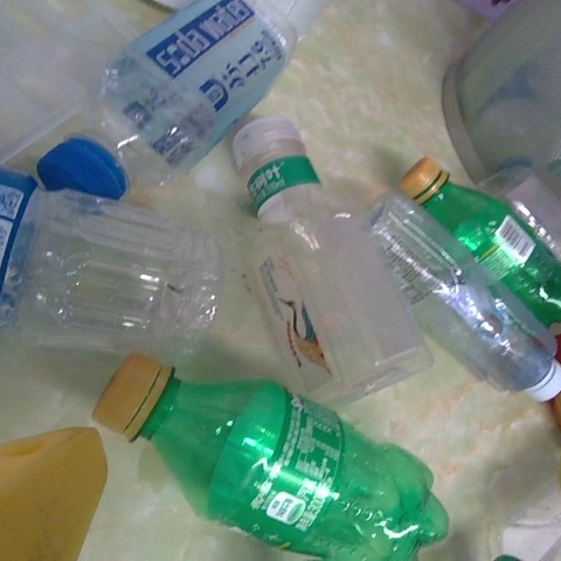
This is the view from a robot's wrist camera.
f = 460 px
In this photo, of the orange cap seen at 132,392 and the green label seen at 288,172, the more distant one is the green label.
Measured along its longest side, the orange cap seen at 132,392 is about 2.8 centimetres.
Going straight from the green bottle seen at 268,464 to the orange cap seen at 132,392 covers 5.7 centimetres.
